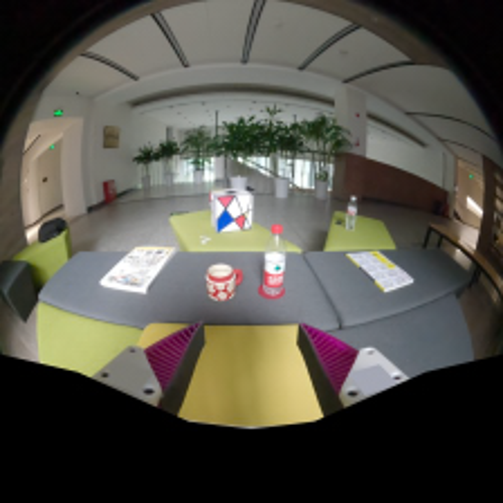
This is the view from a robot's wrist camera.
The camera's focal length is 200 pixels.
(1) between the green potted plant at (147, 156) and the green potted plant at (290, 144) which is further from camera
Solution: the green potted plant at (147, 156)
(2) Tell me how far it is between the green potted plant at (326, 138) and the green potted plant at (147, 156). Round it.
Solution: 534cm
